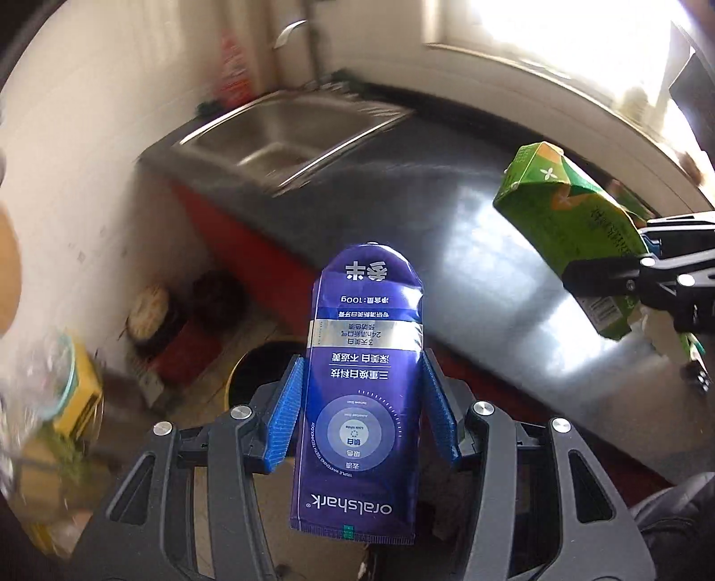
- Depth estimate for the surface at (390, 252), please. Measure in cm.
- Roughly 13.3 cm.
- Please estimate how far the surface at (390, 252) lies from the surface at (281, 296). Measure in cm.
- Roughly 58.6 cm.
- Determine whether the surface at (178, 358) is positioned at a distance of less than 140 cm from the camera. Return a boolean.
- True
